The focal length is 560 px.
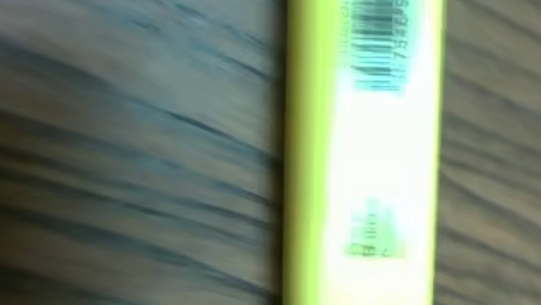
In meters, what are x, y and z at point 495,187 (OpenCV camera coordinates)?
(0.051, 0.008, 0.120)

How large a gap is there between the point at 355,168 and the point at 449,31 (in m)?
0.044

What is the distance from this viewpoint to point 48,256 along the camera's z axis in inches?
3.44

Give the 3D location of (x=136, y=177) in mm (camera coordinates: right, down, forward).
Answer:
(-21, 4, 92)

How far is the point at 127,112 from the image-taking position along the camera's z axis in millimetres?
91

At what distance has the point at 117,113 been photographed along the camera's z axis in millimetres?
90

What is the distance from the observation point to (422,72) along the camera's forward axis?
8.9cm

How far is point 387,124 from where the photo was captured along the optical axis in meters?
0.089

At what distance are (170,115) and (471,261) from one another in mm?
72

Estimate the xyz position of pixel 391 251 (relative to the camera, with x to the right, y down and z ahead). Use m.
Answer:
(0.020, 0.016, 0.090)

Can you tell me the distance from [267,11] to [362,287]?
0.050 metres

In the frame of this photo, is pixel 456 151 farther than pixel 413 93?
Yes

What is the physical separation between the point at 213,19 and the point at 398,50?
0.102 ft

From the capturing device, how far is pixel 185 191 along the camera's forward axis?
3.72 inches

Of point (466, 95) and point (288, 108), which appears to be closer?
point (288, 108)

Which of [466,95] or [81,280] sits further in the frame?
[466,95]

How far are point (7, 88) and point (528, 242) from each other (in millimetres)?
110

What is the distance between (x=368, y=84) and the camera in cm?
8.8

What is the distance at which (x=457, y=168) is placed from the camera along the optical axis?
0.379ft

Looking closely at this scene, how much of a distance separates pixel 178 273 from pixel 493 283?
0.071m

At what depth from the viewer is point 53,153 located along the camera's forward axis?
3.44 inches
